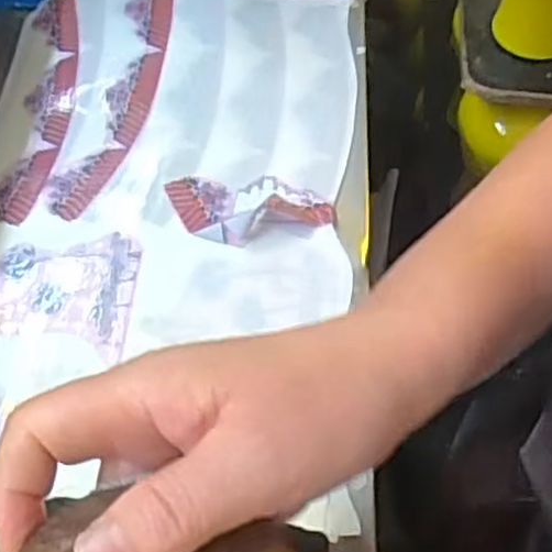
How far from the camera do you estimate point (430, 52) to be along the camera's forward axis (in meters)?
1.085

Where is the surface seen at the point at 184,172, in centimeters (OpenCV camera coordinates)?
(-5.9, -6.6, 49.3)

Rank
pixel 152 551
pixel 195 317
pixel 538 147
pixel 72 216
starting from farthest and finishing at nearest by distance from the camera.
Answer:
pixel 72 216 > pixel 195 317 > pixel 538 147 > pixel 152 551

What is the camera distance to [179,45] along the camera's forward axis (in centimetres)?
53.8

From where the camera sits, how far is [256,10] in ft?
1.870

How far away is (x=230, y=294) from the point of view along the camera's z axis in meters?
0.442

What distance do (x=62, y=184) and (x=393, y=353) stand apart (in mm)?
320

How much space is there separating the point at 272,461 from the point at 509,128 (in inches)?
22.39

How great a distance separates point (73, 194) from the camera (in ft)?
1.601

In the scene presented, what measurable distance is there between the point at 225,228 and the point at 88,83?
16.8cm

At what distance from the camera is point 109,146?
20.02 inches

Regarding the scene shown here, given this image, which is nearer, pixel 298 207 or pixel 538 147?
pixel 538 147

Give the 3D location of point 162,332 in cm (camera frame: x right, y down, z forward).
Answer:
(-6.3, 3.1, 42.7)

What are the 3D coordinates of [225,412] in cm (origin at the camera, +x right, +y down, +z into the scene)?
(-1.4, 3.9, 22.0)

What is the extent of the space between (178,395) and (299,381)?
35 millimetres

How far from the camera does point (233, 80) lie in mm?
526

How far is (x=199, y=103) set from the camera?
0.520 metres

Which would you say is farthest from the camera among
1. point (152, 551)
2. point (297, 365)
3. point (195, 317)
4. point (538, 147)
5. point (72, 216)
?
point (72, 216)

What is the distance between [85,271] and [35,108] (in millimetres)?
144

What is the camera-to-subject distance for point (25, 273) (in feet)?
1.493

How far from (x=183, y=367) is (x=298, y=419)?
0.038 meters

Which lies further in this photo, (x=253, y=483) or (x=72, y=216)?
(x=72, y=216)
